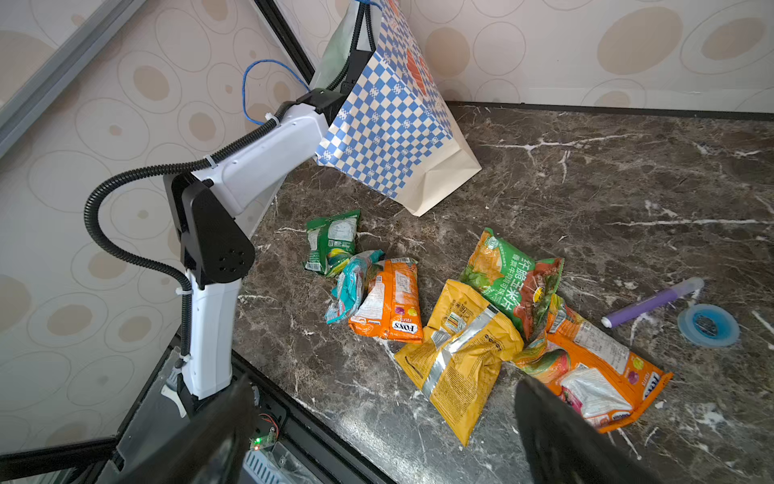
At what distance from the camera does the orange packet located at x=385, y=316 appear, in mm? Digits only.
464

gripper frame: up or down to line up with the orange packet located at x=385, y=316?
down

